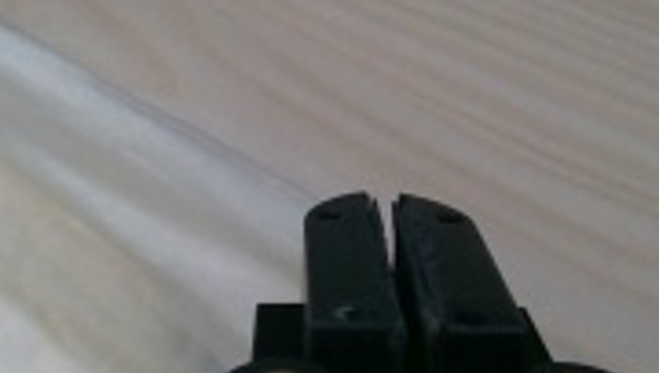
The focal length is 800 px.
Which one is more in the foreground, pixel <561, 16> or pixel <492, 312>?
pixel <492, 312>
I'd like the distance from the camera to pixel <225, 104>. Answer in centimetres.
19.6 cm
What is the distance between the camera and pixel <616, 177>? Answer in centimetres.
18.3 cm
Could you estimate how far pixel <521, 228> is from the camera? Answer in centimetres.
17.5 cm
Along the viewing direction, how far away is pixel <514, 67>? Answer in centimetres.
20.3 cm
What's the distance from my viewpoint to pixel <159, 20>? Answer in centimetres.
21.4 cm
